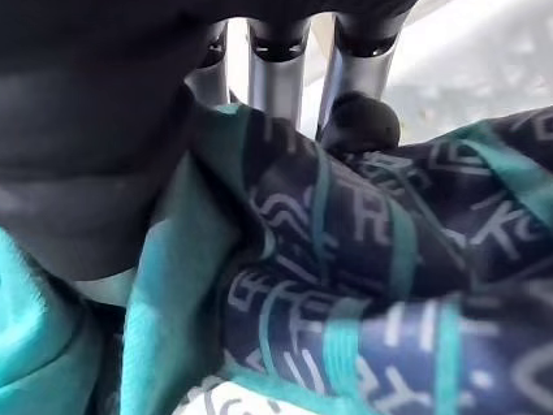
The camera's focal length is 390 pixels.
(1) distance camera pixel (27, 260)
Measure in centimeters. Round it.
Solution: 7
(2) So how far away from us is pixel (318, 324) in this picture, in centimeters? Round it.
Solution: 6
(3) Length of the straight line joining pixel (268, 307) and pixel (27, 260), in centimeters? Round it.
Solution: 4
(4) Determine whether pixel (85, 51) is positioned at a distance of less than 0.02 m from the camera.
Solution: Nope
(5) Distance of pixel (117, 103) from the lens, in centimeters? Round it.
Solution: 5
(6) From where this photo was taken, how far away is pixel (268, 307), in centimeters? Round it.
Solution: 7
